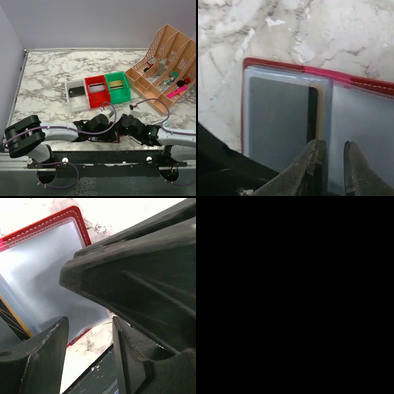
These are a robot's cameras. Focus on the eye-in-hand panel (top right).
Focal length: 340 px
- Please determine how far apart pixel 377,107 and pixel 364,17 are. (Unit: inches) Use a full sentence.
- The actual distance between pixel 377,107 and pixel 364,17 is close to 2.0 in.
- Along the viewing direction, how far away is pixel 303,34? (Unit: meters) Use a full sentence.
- Relative to the camera, pixel 303,34 sits at a depth of 0.214 m.
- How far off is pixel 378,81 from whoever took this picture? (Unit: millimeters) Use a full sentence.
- The depth of pixel 378,81 is 175 mm.
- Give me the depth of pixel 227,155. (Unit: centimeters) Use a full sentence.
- Measured from the camera, pixel 227,155 is 16.7 cm away.
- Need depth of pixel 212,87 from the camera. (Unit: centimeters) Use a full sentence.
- The distance from the camera to pixel 212,87 is 29.5 cm.
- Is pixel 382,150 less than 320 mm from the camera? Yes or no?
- yes
